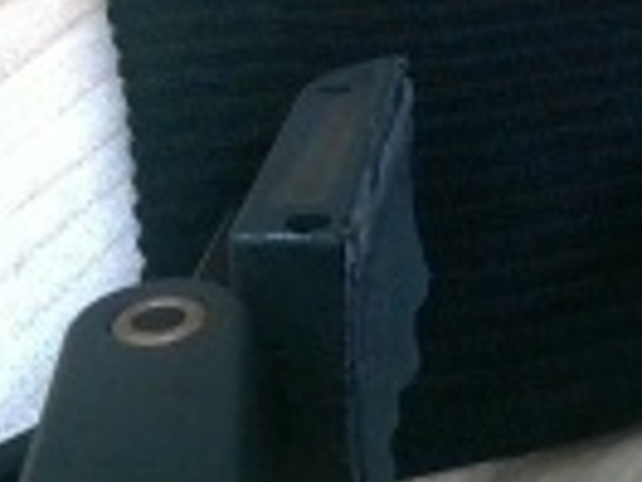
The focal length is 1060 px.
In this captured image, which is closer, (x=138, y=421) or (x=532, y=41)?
(x=138, y=421)

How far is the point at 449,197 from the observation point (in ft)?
0.374

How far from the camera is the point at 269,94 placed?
4.10 inches

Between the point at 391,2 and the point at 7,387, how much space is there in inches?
2.29

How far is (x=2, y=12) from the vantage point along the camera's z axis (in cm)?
12.8

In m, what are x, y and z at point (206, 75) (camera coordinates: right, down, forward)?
(-0.012, -0.018, 0.113)

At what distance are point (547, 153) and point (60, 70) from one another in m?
0.056

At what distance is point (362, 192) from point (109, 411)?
2.4cm

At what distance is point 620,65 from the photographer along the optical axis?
11.7 cm

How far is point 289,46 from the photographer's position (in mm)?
110

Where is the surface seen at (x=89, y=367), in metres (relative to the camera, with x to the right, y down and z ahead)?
(-0.014, 0.007, 0.068)

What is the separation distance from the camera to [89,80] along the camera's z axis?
125 mm

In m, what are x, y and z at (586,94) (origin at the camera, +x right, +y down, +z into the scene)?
(0.030, -0.017, 0.117)

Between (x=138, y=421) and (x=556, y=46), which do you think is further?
(x=556, y=46)

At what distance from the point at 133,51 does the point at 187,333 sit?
58mm

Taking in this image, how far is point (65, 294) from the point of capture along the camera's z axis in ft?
0.384

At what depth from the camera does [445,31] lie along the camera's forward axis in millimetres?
121

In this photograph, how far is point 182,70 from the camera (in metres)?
0.117

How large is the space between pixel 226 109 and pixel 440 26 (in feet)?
0.096

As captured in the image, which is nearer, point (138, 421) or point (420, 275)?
point (138, 421)
